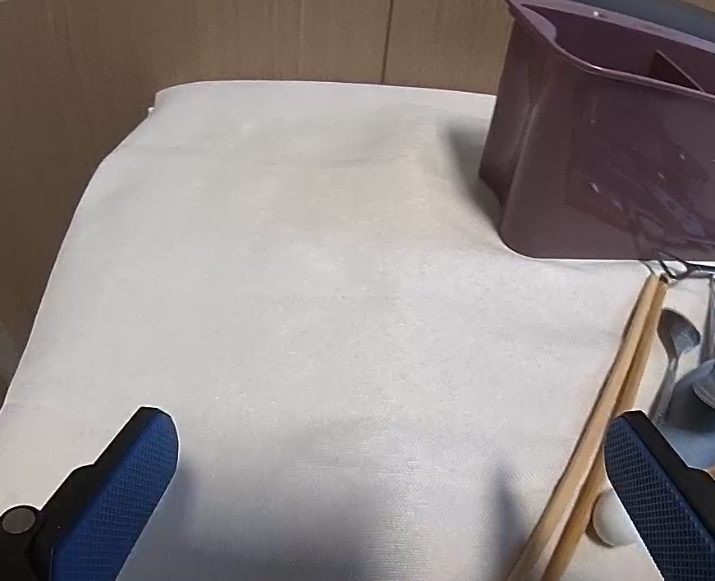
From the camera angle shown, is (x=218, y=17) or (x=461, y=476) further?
(x=218, y=17)

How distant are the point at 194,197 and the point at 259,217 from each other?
40mm

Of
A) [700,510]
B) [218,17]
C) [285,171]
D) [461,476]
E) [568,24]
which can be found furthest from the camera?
[218,17]

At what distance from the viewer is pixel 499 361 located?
0.646ft

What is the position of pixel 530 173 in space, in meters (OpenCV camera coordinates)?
(0.076, -0.051, 0.210)

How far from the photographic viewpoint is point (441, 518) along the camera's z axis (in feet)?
0.50

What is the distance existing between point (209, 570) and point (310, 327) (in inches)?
4.06

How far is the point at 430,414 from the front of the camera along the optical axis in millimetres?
179

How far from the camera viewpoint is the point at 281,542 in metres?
0.14

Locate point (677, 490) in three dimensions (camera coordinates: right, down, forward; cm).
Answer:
(5.7, 3.7, 7.3)

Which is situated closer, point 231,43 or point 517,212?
point 517,212

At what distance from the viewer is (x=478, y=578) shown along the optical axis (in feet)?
0.46

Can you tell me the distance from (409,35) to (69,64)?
276mm

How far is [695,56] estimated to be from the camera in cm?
22.1

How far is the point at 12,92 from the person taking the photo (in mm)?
346

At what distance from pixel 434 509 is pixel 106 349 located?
0.14 metres

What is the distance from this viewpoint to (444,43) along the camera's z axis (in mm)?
339

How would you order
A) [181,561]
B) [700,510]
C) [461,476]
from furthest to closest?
[461,476] → [181,561] → [700,510]

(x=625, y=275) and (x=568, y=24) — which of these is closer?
(x=568, y=24)

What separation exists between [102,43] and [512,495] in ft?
1.32

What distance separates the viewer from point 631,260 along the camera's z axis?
24.4 centimetres

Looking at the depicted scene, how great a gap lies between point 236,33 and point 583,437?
0.34 m

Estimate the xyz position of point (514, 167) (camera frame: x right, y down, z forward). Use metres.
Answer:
(0.077, -0.060, 0.234)
